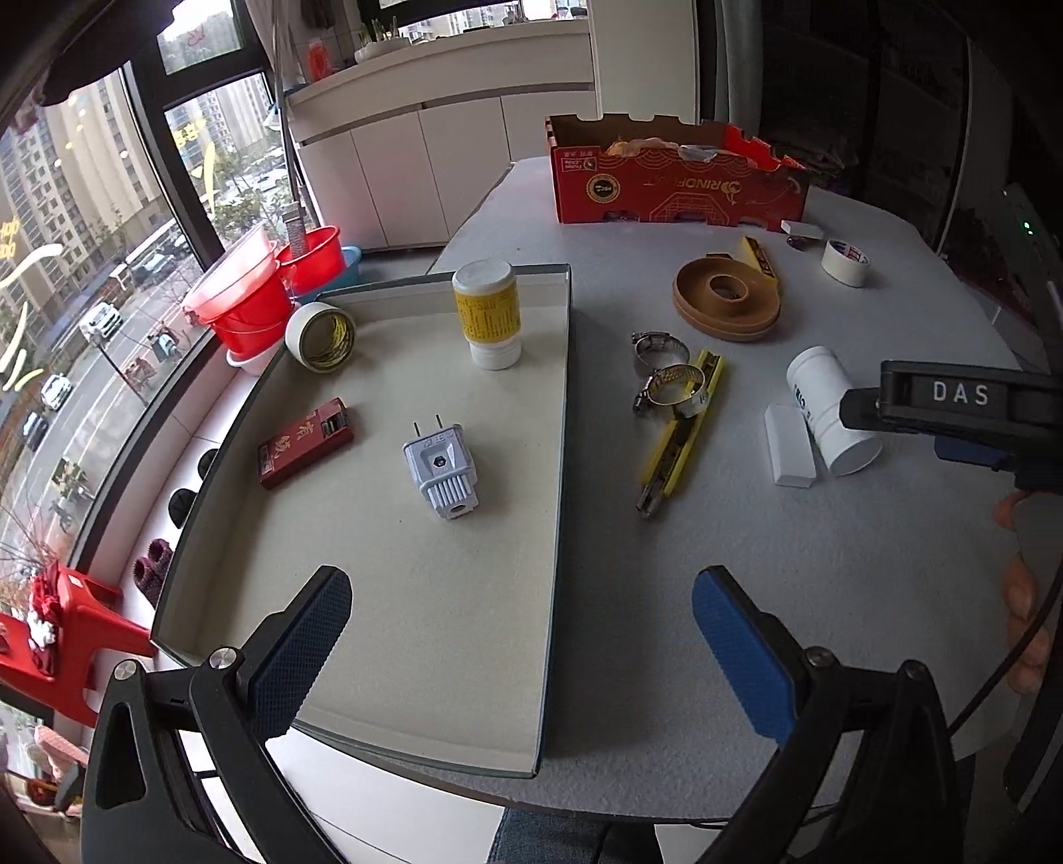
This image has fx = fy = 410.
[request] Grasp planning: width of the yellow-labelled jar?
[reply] Around 1.3 inches, I'd say.
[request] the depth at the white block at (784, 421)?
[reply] The white block at (784, 421) sits about 7.8 inches away.
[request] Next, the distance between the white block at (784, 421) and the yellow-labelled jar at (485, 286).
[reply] Estimated: 7.2 inches.
